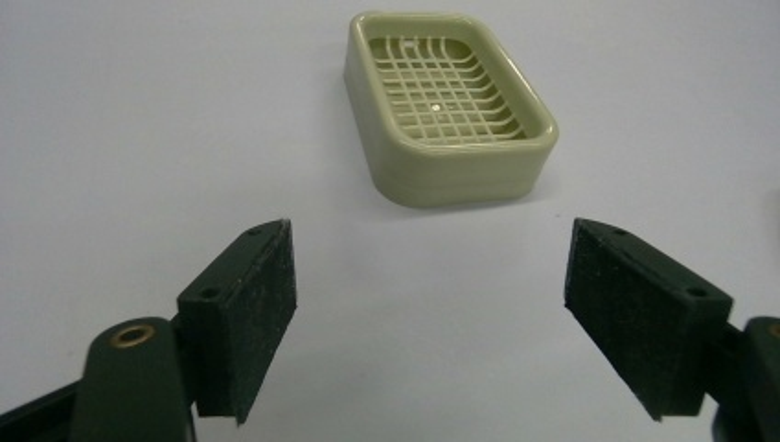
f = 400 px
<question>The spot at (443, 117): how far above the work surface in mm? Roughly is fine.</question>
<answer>About 15 mm</answer>
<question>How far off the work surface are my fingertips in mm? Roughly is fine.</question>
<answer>About 49 mm</answer>
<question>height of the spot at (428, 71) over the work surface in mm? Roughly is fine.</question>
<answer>About 16 mm</answer>
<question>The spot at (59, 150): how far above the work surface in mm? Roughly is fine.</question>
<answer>About 0 mm</answer>
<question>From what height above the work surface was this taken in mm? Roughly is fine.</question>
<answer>About 142 mm</answer>
